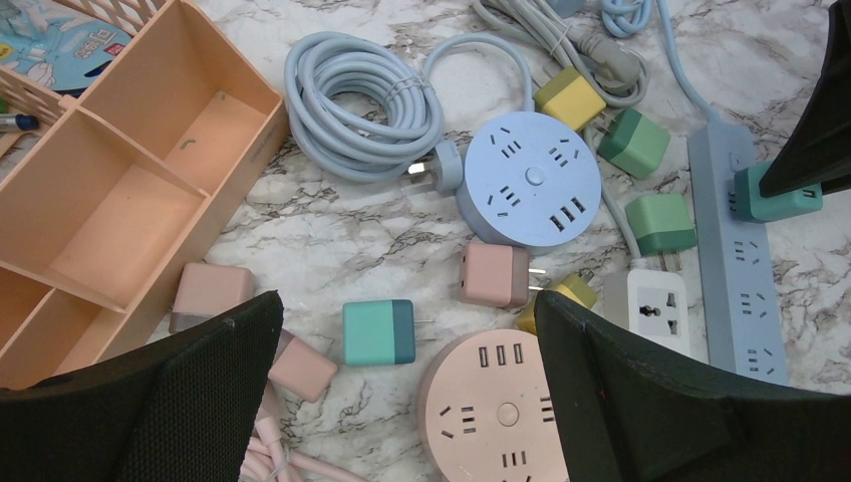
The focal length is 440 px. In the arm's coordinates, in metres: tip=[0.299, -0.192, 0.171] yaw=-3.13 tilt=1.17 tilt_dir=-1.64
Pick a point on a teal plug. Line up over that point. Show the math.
Teal plug: pixel (379, 340)
Going straight down, the gripper lands at: (378, 334)
Gap right in the image ≈ 0.001 m
Gap up in the image ≈ -0.003 m
Image right, in the arm's axes = (cos(yaw), sin(yaw)) = (cos(-3.13), sin(-3.13)) = (-1.000, -0.012)
Image up, in the arm's axes = (-sin(yaw), cos(yaw)) = (0.012, -1.000)
Move = gap right × image right + gap up × image up = 0.001 × (-1.000, -0.012) + (-0.003) × (0.012, -1.000) = (-0.001, 0.003) m
Target = tip + move = (0.299, -0.192) + (-0.001, 0.003) = (0.298, -0.189) m
Distance to move = √((-0.001)² + 0.003²) = 0.003 m
Lined up already (within 0.02 m)? 0.003 < 0.02, so yes
